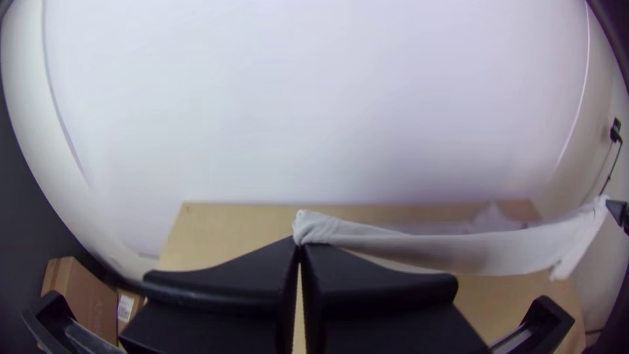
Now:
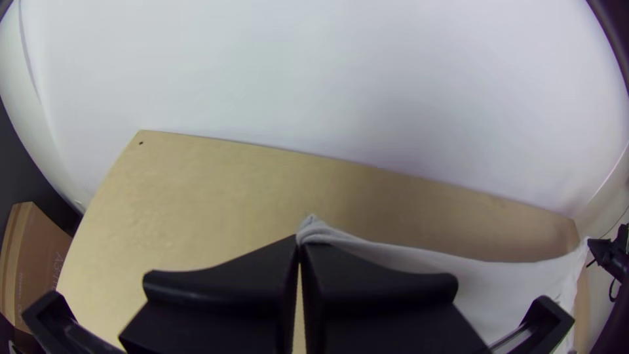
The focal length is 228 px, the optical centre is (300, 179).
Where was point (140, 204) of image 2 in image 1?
[200, 241]
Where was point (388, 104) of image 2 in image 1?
[316, 175]
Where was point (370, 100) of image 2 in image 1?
[306, 175]
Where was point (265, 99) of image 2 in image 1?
[255, 182]
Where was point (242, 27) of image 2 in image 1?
[239, 152]
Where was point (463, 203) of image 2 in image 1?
[381, 216]
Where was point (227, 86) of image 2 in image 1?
[236, 178]
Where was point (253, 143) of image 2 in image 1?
[253, 204]
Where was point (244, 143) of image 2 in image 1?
[248, 205]
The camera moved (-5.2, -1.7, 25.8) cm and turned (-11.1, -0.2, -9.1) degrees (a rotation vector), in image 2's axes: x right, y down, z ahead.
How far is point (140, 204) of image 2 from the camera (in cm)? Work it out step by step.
Match in image 1: (200, 241)
Lens distortion: too large to triangulate
Estimated depth ≈ 20.4 cm
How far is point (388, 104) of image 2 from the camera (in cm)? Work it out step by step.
Match in image 1: (316, 175)
Lens distortion: too large to triangulate
Estimated depth ≈ 22.5 cm
